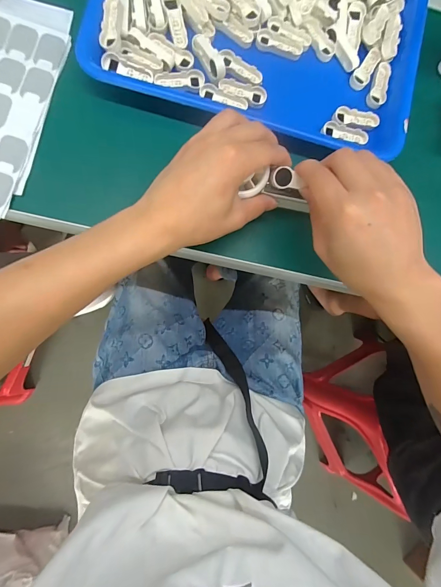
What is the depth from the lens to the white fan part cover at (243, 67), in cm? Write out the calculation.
Opposite edges: (219, 51), (262, 80)
True size parallel to the image plane ≈ 5.5 cm
Size in pixels = √((262 - 219)² + (80 - 51)²) = 52 px
Focal length ≈ 310 px
Distance from the camera = focal length · true size / size in pixels = 310 · 5.5 / 52 = 32.8 cm
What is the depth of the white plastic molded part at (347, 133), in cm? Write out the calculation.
Opposite edges: (323, 127), (368, 139)
True size parallel to the image plane ≈ 5.1 cm
Size in pixels = √((368 - 323)² + (139 - 127)²) = 47 px
Distance from the camera = focal length · true size / size in pixels = 310 · 5.1 / 47 = 33.6 cm
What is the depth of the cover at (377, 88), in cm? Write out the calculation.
Opposite edges: (388, 62), (373, 108)
True size parallel to the image plane ≈ 5.5 cm
Size in pixels = √((388 - 373)² + (108 - 62)²) = 48 px
Distance from the camera = focal length · true size / size in pixels = 310 · 5.5 / 48 = 35.5 cm
